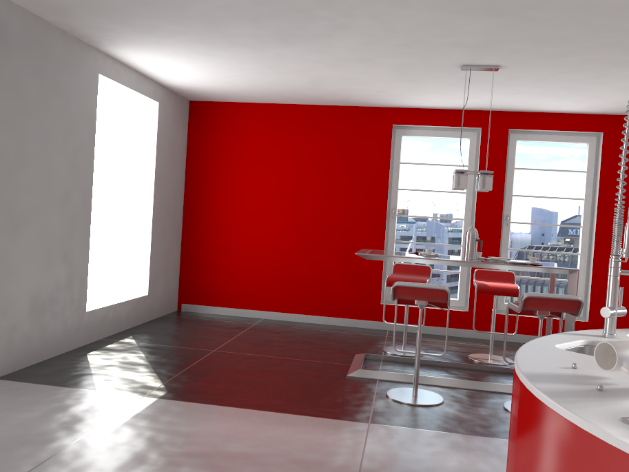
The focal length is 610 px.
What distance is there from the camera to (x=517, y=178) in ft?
23.1

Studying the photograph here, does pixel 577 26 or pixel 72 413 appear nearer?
pixel 72 413

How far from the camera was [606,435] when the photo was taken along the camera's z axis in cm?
121

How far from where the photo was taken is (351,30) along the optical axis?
14.2 ft

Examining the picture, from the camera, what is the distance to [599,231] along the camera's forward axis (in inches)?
268

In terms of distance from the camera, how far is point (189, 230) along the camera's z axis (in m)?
7.53

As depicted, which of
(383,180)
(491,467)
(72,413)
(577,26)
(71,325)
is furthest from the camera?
(383,180)

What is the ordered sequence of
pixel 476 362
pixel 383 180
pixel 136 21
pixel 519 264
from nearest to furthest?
1. pixel 136 21
2. pixel 519 264
3. pixel 476 362
4. pixel 383 180

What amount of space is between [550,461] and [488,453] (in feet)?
7.32

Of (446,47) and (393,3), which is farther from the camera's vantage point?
(446,47)

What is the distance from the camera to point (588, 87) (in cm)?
559

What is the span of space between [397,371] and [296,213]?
2712mm

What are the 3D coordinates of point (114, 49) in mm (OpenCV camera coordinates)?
(-1731, -1612, 5271)

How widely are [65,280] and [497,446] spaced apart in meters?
3.55

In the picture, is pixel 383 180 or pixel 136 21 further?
pixel 383 180

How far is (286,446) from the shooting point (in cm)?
335

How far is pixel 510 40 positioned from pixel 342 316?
12.8ft

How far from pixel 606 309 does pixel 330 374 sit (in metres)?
2.95

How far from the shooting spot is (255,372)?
16.0ft

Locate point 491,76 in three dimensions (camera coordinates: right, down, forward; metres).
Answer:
(1.55, -1.40, 5.38)

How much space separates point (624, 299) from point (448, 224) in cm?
207

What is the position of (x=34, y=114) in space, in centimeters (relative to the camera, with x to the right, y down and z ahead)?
(-206, -89, 446)

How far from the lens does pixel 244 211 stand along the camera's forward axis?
7418 mm
